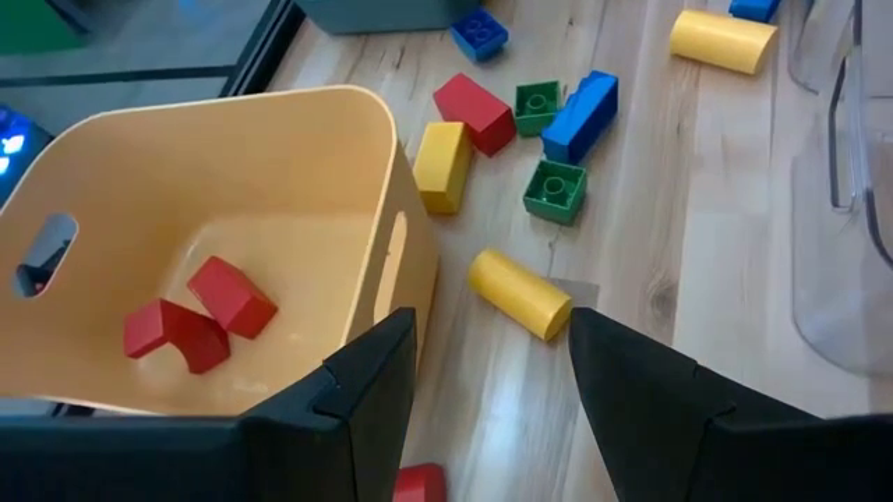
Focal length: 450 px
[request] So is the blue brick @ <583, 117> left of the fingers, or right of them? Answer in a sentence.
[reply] In the photo, the blue brick @ <583, 117> is found to the right of the gripper.
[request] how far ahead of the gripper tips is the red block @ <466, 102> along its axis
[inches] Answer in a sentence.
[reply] Projected onto the approach axis, the distance from the fingertips to the red block @ <466, 102> comes to 10.3 in.
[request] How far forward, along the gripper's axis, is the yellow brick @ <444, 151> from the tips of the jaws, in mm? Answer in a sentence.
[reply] Only counting the approach direction, the yellow brick @ <444, 151> is forward of the fingertip plane by 235 mm.
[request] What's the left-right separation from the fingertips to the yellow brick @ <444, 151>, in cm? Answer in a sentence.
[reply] Measured left/right from the fingertips, the yellow brick @ <444, 151> sits 1.5 cm left.
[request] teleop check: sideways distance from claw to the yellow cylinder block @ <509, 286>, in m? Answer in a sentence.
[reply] To line the gripper up with the yellow cylinder block @ <509, 286>, it needs to move 0.025 m right.
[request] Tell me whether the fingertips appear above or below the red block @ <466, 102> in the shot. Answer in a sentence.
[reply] The fingertips appear below the red block @ <466, 102> in the shot.
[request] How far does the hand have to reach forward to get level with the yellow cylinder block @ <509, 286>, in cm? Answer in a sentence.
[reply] The remaining forward travel before the fingers are even with the yellow cylinder block @ <509, 286> is 15.1 cm.
